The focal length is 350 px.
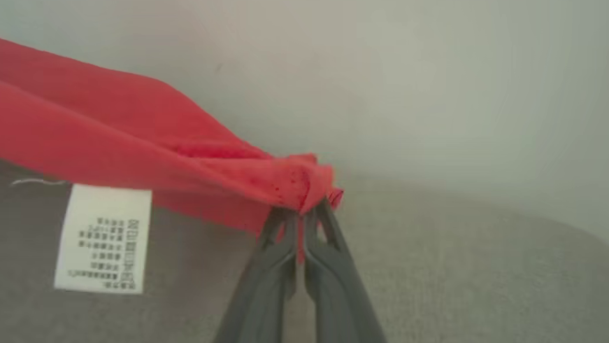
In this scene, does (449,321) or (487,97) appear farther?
(487,97)

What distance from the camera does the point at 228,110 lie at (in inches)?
17.41

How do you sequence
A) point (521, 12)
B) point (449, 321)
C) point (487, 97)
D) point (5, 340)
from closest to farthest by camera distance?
point (5, 340)
point (449, 321)
point (521, 12)
point (487, 97)

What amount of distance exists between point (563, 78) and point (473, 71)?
0.090 meters

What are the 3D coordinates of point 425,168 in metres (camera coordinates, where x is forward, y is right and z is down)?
(0.429, 0.154, -0.004)

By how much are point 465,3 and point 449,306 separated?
279 mm

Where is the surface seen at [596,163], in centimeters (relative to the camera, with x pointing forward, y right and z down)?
(37.9, 33.9, -1.0)

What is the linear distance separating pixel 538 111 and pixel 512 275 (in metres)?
0.182

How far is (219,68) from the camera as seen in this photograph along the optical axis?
1.365 feet

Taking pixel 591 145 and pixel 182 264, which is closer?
pixel 182 264

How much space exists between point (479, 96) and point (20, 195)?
44.1 centimetres

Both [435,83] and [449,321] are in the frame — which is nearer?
[449,321]

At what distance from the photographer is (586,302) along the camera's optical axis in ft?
0.973

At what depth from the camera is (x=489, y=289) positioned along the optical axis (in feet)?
0.942

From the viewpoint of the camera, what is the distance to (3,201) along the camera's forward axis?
262 millimetres

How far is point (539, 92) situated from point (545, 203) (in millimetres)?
151

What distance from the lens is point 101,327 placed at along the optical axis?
19.6 centimetres

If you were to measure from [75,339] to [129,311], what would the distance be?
0.030m

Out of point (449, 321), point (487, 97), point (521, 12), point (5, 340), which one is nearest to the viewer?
point (5, 340)

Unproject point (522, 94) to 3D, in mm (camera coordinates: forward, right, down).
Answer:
(359, 233, -82)

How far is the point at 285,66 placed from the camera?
39.7cm

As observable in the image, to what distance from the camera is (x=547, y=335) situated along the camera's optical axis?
0.843ft

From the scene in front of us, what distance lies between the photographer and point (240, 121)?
44.8cm
